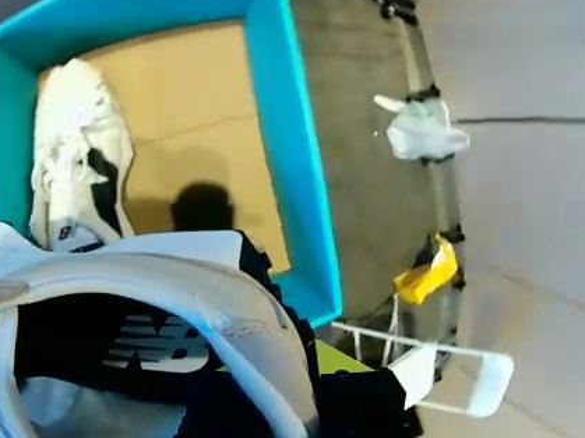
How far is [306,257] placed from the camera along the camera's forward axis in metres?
0.331

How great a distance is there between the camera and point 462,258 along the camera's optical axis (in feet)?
5.099

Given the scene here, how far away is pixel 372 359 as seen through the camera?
4.980 feet

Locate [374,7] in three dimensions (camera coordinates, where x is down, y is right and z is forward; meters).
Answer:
(-1.109, 0.420, 1.199)

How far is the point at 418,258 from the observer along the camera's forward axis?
60.92 inches

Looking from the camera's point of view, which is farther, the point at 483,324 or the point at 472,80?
the point at 483,324

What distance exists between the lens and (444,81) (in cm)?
121.1

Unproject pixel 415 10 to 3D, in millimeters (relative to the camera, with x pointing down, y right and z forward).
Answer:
(-1103, 631, 1155)

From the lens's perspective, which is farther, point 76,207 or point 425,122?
point 425,122

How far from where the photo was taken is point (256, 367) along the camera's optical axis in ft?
0.236

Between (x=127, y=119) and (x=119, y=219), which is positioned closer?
(x=119, y=219)

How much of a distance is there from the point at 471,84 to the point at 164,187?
134.7 centimetres

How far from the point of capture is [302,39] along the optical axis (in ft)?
3.662

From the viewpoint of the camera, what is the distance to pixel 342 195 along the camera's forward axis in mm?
1300

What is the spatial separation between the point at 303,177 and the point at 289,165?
32mm

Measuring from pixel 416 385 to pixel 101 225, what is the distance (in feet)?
4.635

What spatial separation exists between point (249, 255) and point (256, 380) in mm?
71

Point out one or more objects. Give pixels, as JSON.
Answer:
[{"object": "white shoe", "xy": [94, 353]}]
